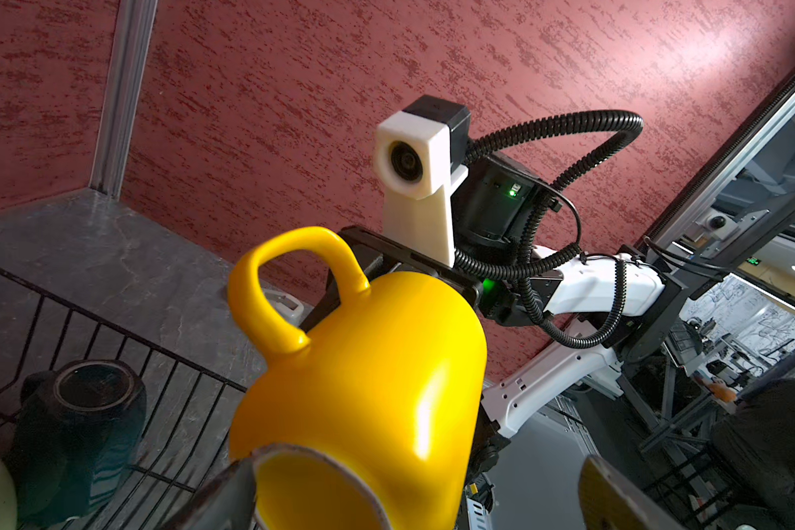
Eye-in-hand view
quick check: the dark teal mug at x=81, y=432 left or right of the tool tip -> Left
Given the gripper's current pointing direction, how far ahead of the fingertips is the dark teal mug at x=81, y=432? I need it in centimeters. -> 11.2 cm
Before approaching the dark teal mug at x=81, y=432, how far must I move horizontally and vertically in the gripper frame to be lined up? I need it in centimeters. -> 24.7 cm left and 11.5 cm down
